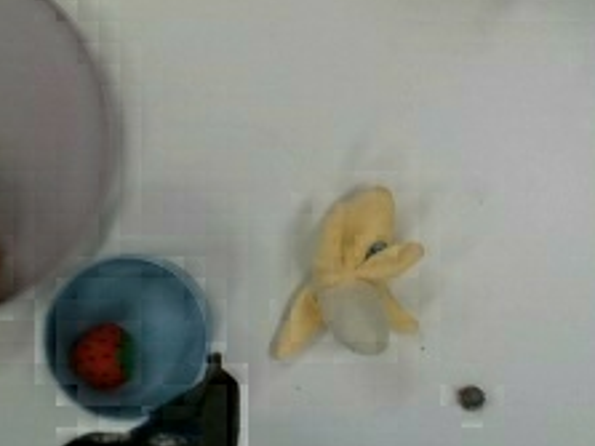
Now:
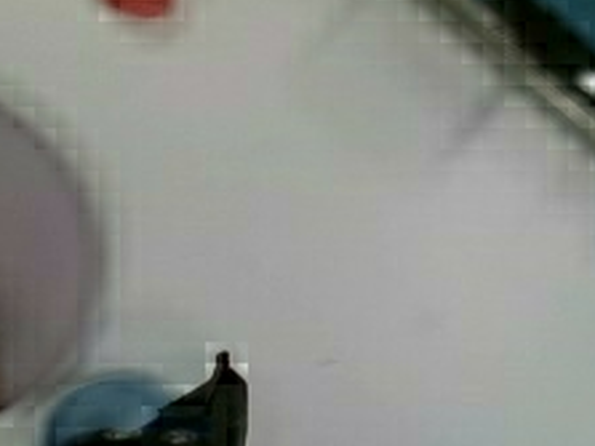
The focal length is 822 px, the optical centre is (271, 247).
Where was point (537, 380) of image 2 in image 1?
out of view
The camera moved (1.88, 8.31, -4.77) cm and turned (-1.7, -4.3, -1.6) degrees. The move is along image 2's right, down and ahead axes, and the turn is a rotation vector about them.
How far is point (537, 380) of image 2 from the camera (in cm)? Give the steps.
Same point in image 1: out of view, so can't triangulate
Depth by eye ≈ 59.2 cm
